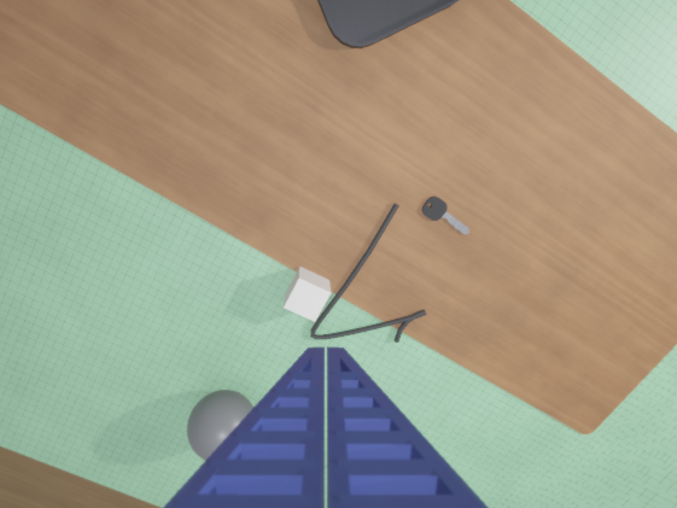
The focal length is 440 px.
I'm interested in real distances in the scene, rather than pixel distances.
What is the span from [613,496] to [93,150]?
0.669 metres

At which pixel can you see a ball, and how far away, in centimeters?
(215,420), 38.8 centimeters

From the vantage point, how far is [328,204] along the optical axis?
391mm

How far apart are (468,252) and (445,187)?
67mm

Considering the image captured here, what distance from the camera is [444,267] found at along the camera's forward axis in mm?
417

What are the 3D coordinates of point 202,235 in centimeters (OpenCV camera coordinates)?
(-12.5, -1.6, 39.3)

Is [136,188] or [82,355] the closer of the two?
[136,188]

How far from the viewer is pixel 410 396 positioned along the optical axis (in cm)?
46.1

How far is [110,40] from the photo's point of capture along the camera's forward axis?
0.339 metres

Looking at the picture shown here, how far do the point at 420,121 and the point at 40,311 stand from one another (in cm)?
39.3

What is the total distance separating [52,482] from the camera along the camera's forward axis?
1.291 meters

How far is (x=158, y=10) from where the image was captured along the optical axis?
1.100 ft

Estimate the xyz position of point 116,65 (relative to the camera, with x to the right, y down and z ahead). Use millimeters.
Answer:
(-178, -151, 345)

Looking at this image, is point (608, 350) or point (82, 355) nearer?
point (82, 355)

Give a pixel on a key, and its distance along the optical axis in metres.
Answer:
(441, 211), 0.397 metres

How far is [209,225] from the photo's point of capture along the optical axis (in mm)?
391

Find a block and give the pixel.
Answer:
[307,293]

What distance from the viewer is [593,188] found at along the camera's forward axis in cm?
40.4

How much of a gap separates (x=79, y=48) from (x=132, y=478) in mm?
430
